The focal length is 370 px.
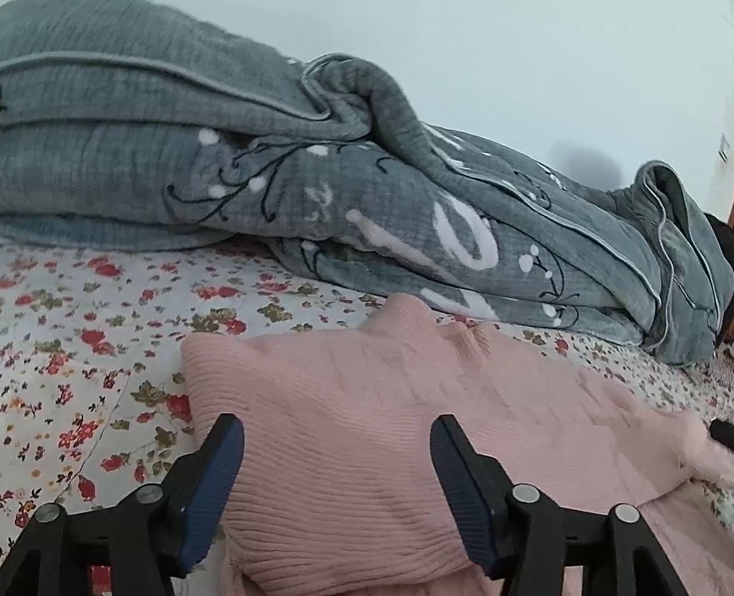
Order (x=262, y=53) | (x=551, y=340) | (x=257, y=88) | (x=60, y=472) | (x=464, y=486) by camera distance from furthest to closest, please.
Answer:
(x=551, y=340)
(x=262, y=53)
(x=257, y=88)
(x=60, y=472)
(x=464, y=486)

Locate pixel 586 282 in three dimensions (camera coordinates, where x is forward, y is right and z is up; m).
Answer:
(0.441, 0.298, 0.026)

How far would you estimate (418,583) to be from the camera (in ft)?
0.366

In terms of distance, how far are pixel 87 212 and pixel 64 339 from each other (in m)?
0.160

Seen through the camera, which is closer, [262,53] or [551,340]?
[262,53]

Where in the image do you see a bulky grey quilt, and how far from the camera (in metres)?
(223, 161), 0.291 metres

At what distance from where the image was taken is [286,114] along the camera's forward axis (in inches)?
12.97

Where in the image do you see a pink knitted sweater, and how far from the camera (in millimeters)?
(404, 420), 204 millimeters

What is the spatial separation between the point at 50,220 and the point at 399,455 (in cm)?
37.2

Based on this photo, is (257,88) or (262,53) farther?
(262,53)

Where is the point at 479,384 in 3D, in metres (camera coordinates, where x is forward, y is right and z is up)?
(0.275, 0.089, -0.067)

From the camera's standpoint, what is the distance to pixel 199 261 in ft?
1.078

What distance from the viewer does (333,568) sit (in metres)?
0.105

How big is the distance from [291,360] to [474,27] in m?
0.724

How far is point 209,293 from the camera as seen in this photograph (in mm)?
284

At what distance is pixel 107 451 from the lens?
0.126m

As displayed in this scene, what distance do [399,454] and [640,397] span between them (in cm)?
37.7

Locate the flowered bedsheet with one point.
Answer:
(12,378)

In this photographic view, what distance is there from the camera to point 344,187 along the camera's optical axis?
319 millimetres

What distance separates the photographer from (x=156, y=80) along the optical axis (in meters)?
0.238
